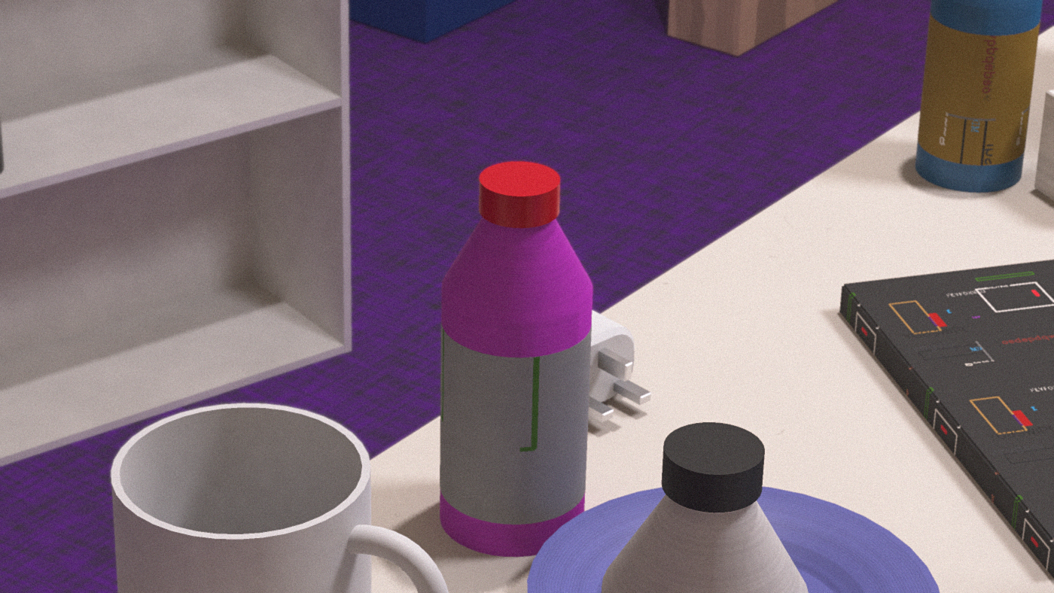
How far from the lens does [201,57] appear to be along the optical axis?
249.7 centimetres

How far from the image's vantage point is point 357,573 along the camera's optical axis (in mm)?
947

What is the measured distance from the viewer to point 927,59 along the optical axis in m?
1.339

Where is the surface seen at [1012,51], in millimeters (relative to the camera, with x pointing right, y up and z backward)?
(234, 118, -1313)

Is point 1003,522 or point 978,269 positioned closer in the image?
point 1003,522

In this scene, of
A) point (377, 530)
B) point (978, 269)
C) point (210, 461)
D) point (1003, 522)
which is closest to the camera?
point (377, 530)

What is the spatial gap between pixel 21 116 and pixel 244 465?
1435mm

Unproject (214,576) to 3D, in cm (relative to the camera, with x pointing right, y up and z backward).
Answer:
(-10.5, -9.4, -91.6)

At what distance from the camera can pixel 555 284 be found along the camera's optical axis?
1006mm

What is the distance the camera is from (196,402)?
2.460 metres

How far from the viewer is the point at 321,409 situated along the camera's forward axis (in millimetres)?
2455

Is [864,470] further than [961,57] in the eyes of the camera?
No

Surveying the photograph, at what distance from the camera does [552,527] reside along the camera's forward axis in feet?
3.443

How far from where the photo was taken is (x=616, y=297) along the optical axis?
104.59 inches

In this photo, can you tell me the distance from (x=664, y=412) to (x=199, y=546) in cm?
29.4

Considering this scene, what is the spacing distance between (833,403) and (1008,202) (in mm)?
227

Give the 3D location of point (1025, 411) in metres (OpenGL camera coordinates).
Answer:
(0.207, -0.048, -1.130)

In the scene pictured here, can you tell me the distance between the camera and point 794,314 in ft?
4.034

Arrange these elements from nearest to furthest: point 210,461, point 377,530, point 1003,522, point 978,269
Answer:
point 377,530 < point 210,461 < point 1003,522 < point 978,269

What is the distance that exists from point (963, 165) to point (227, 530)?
0.488 m

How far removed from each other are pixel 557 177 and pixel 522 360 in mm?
69

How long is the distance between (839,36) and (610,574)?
2486mm
